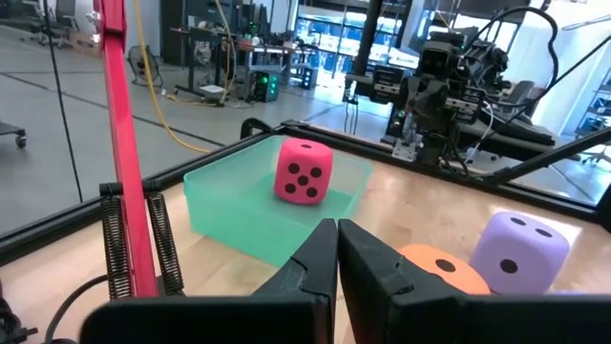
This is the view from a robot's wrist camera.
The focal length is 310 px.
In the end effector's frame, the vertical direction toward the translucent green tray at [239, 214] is down.
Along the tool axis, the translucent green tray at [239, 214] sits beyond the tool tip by 20.2 centimetres.
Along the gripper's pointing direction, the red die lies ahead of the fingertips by 33.1 centimetres.
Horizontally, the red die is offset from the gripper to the left.
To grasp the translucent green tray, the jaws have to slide left.
